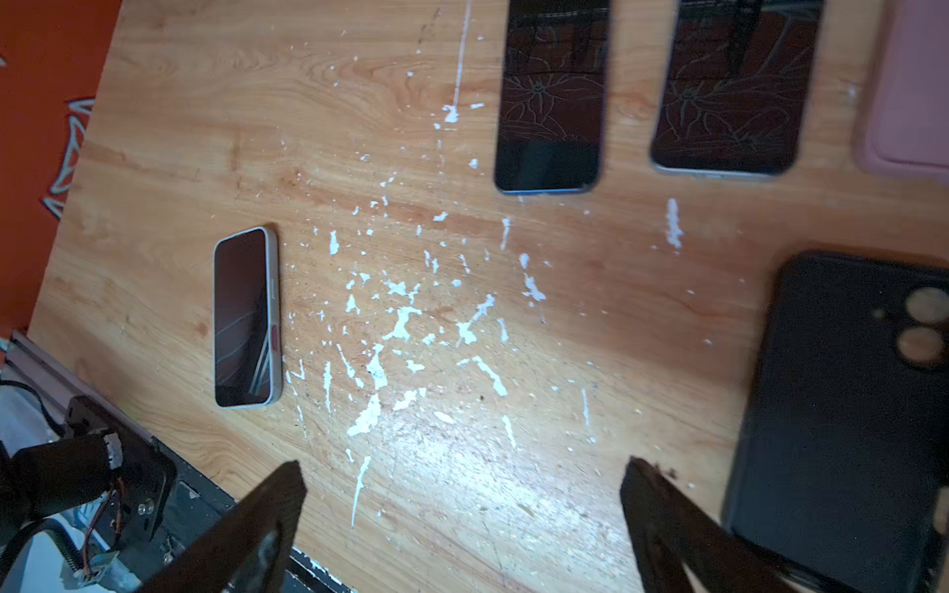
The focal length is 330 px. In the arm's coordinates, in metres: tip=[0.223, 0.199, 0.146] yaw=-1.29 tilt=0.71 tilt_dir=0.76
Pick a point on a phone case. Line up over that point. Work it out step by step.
Phone case: at (838, 470)
Going straight down, the gripper lands at: (536, 399)
Error right in the image ≈ 0.143 m
Error up in the image ≈ -0.023 m
Image right, in the arm's axes = (cos(yaw), sin(yaw)) = (cos(-1.29), sin(-1.29)) = (0.277, -0.961)
Image up, in the arm's axes = (-sin(yaw), cos(yaw)) = (0.961, 0.277)
Move = error right * image right + error up * image up = 0.143 * (0.277, -0.961) + (-0.023) * (0.961, 0.277) = (0.018, -0.144) m
New position = tip + move = (0.223, 0.199) + (0.018, -0.144) = (0.241, 0.055) m
Length of the move = sqrt(0.018^2 + (-0.144)^2) = 0.145 m
Lined up to begin with (within 0.02 m)? 0.145 >= 0.02, so no
